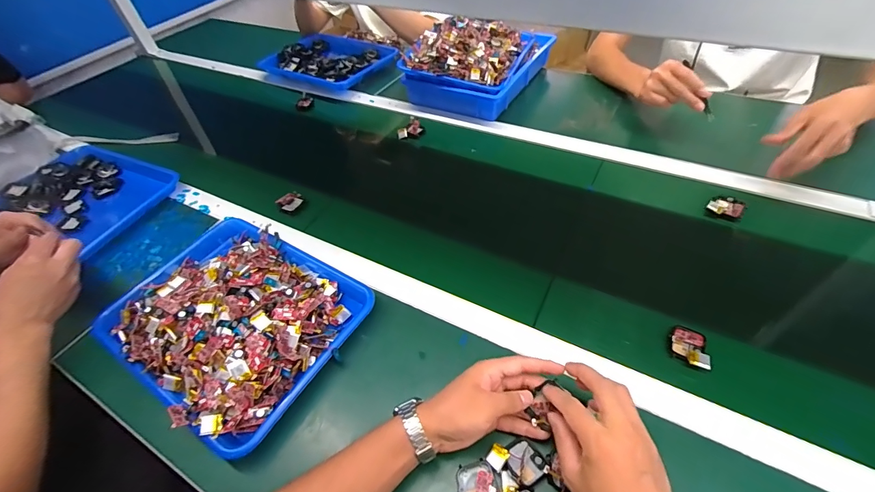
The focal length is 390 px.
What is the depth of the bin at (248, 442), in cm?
53.5
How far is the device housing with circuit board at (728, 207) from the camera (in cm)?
62.2
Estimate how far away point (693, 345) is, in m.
0.469
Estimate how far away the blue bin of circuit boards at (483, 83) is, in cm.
92.9
